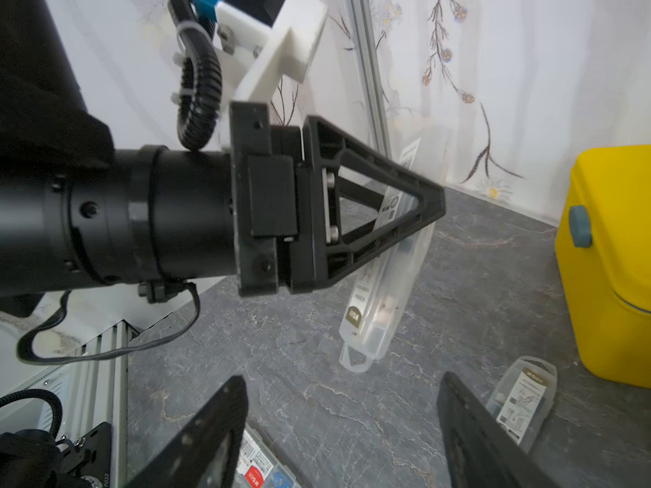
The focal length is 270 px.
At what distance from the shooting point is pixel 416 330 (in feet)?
1.326

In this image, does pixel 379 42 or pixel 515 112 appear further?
pixel 379 42

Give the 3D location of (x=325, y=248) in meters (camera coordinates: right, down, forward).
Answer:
(0.000, 0.001, 0.113)

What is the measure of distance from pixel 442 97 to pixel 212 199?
1.920 ft

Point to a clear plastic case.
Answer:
(380,303)

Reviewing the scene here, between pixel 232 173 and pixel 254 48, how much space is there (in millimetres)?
80

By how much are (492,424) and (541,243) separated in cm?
49.0

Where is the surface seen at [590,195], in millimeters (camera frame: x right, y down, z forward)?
(289, -49, 286)

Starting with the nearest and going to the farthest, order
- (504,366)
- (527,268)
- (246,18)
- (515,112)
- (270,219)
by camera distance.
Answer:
1. (270,219)
2. (246,18)
3. (504,366)
4. (527,268)
5. (515,112)

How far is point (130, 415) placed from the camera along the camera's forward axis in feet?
1.487

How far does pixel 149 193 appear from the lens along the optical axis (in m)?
0.111

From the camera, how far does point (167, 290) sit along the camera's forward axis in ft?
0.416

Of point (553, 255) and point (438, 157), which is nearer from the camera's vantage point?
point (438, 157)

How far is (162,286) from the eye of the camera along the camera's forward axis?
0.407 feet

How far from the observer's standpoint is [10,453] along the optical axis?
0.284m

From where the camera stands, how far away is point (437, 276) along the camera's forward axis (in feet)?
1.507

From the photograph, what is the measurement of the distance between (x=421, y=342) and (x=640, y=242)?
250 mm

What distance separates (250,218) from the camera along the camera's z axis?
106 millimetres
